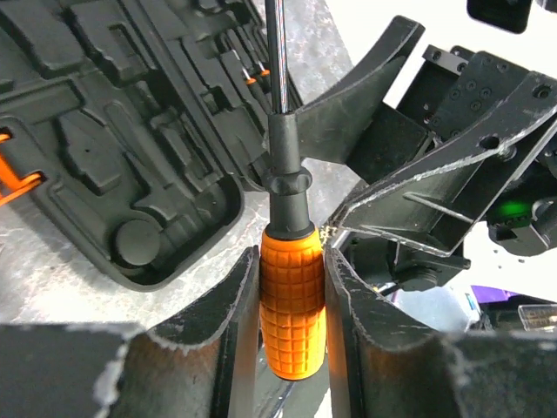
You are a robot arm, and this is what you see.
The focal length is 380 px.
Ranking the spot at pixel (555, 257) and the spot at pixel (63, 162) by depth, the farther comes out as the spot at pixel (555, 257).
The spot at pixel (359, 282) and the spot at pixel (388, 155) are 15.6 centimetres apart.
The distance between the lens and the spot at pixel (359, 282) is 10.3 centimetres.
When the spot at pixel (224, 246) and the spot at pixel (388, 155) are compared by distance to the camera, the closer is the spot at pixel (388, 155).
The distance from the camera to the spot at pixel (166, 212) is 31.1 centimetres.
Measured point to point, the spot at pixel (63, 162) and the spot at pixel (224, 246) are 15.8 centimetres apart.
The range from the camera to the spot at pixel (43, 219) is 26.7 centimetres.
